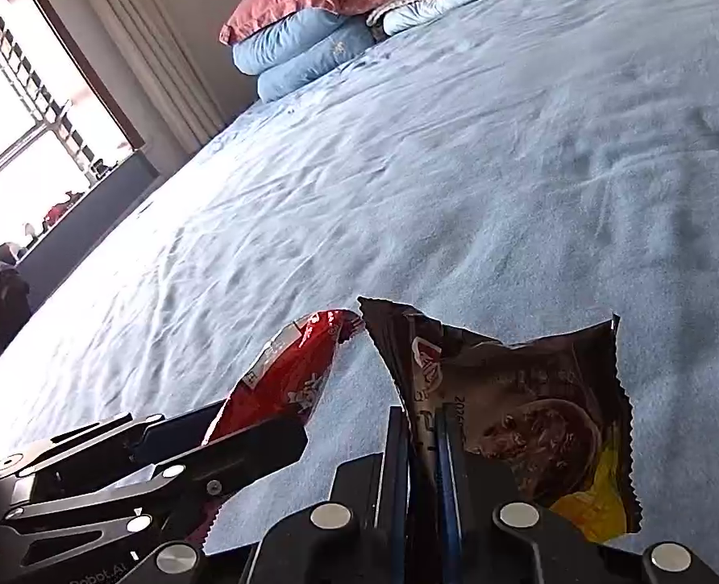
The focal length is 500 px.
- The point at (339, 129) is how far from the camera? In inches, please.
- Approximately 30.7 inches.
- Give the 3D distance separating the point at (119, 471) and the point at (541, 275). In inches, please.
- 9.0 inches
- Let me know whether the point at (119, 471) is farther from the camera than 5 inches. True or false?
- true
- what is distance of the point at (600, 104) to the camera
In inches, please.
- Around 14.7 inches.
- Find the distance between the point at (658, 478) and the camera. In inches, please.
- It's 5.6 inches away.
